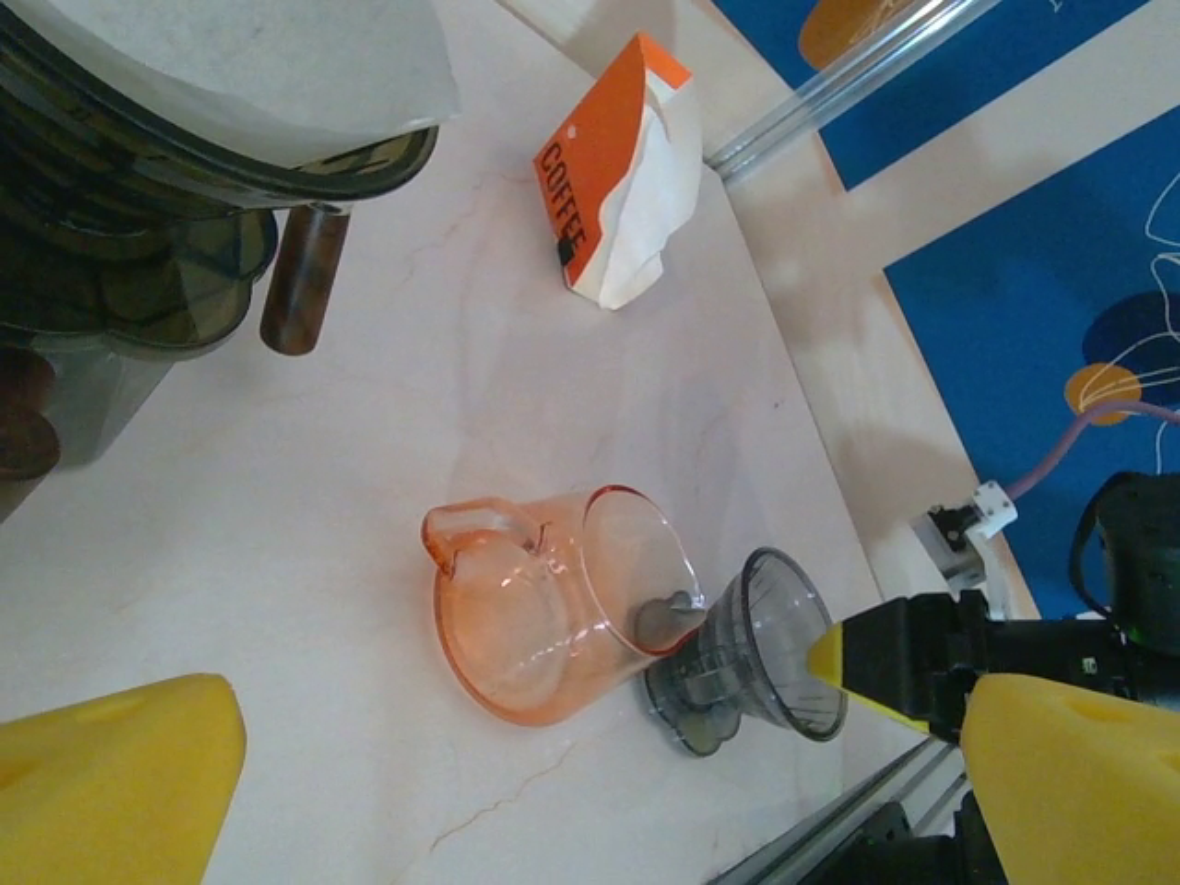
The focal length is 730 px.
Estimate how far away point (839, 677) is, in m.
0.387
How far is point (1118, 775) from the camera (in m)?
0.067
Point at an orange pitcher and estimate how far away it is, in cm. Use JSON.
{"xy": [533, 618], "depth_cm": 29.2}
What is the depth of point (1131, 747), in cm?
7.0
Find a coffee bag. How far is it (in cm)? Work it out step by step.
Pixel: (618, 176)
Edge pixels: (560, 263), (696, 93)
Apparent size = √((696 - 560)² + (263 - 93)²) = 218 px
True size ≈ 15.5 cm
Depth = focal length × true size / apparent size = 730 × 15.5 / 218 = 51.9 cm
